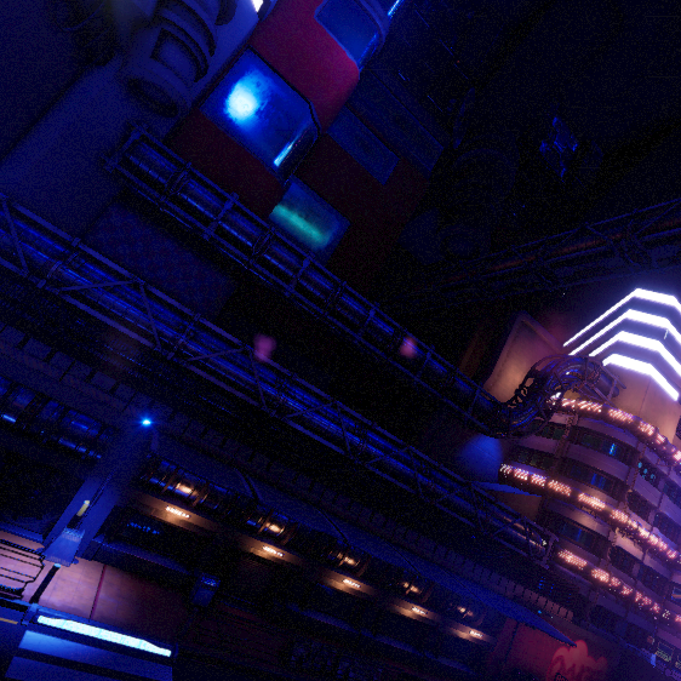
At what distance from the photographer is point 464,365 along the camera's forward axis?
41.5 meters

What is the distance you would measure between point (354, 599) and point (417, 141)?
38.6 meters

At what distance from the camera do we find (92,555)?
1576 centimetres

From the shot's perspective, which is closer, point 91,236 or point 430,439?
point 91,236

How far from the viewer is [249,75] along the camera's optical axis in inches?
924

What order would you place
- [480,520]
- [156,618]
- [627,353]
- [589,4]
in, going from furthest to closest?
[589,4], [627,353], [480,520], [156,618]

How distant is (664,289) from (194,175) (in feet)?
139

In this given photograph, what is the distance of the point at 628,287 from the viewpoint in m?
38.6

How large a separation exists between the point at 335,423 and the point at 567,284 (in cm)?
1636

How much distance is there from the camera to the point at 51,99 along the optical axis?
16.2 m

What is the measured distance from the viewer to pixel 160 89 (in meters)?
15.1

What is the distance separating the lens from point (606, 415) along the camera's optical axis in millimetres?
32703

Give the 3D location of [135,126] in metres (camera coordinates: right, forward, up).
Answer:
(-9.70, 18.70, 10.10)

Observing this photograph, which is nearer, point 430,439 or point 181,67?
point 181,67

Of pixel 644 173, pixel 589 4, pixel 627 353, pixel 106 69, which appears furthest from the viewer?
pixel 644 173

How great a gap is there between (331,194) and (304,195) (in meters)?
2.40

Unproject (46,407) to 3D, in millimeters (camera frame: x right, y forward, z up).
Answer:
(-11717, 15620, -2697)

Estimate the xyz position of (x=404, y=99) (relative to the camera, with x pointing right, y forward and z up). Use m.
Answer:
(6.12, 37.52, 23.02)

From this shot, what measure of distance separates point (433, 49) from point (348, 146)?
95.2ft

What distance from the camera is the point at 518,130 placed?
53933mm

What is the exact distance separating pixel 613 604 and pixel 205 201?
4117cm

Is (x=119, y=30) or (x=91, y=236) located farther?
(x=91, y=236)

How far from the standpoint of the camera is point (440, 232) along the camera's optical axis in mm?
40813
